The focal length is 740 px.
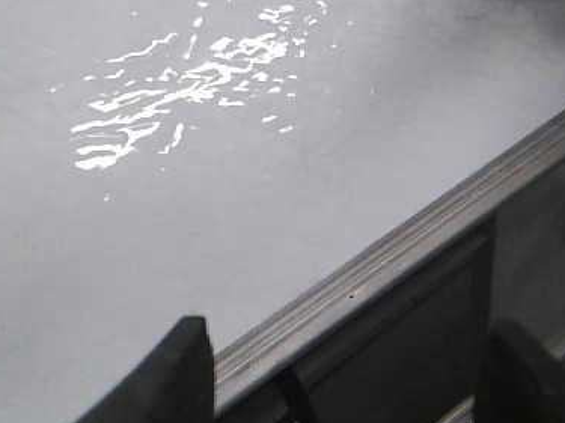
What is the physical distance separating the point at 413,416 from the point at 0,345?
0.413 metres

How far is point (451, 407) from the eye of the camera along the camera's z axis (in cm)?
65.2

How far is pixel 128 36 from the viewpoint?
0.267 metres

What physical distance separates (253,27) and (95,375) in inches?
5.50

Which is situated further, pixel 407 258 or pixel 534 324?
pixel 534 324

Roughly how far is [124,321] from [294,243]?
7.0 centimetres

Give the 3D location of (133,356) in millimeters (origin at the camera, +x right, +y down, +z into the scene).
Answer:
(-54, 52, 283)

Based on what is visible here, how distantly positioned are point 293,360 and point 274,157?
0.082m

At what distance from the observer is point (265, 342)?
0.299 metres

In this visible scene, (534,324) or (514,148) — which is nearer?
(514,148)

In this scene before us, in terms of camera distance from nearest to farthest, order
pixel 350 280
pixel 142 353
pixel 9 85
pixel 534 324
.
pixel 9 85 → pixel 142 353 → pixel 350 280 → pixel 534 324

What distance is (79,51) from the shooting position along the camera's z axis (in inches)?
10.34

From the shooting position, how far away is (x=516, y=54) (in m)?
0.320

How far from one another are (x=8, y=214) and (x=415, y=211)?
0.158m

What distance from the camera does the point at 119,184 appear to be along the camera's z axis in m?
0.273

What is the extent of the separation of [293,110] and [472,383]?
0.424 meters

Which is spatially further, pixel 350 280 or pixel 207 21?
pixel 350 280

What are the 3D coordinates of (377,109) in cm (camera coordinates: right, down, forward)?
(3.9, -4.2, 30.3)

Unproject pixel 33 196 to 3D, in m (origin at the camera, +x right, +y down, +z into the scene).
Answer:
(-0.084, -0.006, 0.264)

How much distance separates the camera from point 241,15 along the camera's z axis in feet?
0.916

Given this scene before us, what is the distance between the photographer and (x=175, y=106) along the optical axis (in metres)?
0.276

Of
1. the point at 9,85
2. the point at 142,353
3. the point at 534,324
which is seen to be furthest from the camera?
the point at 534,324

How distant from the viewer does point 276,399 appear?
414 millimetres
